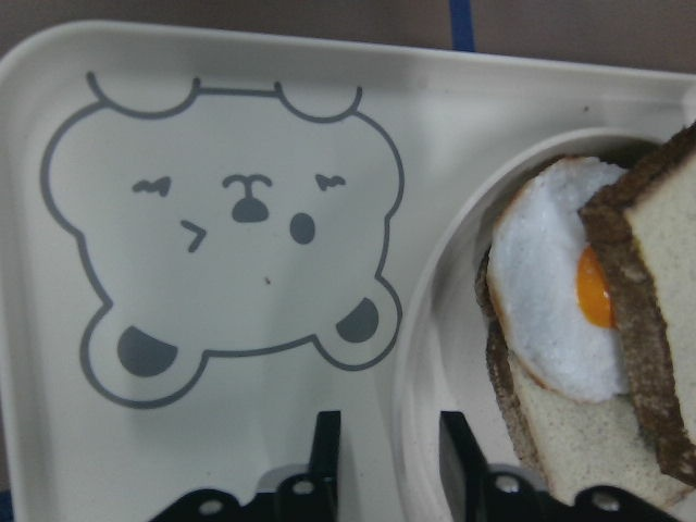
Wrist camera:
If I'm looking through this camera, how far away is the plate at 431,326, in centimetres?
About 18.7 centimetres.

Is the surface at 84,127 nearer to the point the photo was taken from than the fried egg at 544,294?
Yes.

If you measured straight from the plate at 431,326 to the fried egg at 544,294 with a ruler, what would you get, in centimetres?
About 4.2 centimetres.

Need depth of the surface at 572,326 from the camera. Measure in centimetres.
About 18.1 centimetres.

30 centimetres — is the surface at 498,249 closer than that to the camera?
Yes.

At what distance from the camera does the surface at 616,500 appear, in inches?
About 4.0 inches.

